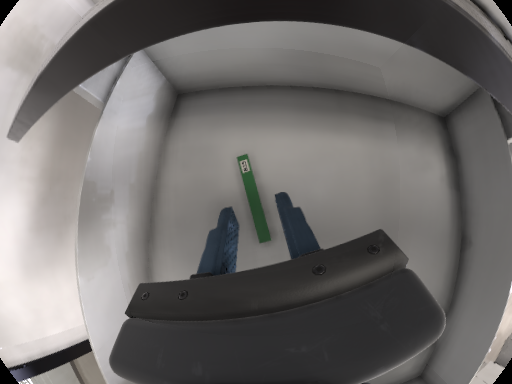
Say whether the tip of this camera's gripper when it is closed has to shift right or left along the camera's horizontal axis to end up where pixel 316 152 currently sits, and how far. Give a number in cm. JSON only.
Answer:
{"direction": "right", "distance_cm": 6.9}

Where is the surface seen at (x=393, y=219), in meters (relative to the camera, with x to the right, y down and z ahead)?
(0.163, 0.033, 0.174)

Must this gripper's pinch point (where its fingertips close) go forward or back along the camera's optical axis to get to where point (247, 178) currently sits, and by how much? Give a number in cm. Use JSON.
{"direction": "forward", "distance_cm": 4.9}

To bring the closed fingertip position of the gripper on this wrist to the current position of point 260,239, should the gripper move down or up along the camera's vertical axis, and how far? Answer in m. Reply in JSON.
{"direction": "down", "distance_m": 0.035}

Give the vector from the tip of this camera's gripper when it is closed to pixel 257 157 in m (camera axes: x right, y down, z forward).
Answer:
(0.002, -0.055, 0.056)

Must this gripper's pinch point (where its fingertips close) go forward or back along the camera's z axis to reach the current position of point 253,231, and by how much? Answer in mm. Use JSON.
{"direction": "forward", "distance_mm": 43}

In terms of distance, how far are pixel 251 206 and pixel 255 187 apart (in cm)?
2.1

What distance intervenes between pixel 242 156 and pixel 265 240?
0.317 feet

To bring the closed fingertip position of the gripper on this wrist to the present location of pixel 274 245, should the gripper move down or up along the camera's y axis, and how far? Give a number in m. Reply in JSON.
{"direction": "down", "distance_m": 0.042}

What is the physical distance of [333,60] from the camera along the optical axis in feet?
0.530

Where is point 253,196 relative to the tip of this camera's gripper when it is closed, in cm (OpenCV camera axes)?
(-0.3, -1.0, 4.5)

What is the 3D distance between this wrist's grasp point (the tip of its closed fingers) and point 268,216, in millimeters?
47

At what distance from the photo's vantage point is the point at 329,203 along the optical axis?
189 millimetres

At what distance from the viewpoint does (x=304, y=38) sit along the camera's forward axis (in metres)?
0.139

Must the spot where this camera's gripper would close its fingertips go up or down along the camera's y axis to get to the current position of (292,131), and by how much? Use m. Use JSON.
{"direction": "up", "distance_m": 0.087}

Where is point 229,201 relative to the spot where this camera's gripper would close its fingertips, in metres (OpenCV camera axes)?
(-0.030, -0.005, 0.052)

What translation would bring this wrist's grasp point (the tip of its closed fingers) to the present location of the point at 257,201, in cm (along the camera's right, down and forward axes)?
(0.1, -0.5, 4.4)

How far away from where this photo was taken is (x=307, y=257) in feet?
0.200

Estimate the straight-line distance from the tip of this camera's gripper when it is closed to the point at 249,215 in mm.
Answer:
48
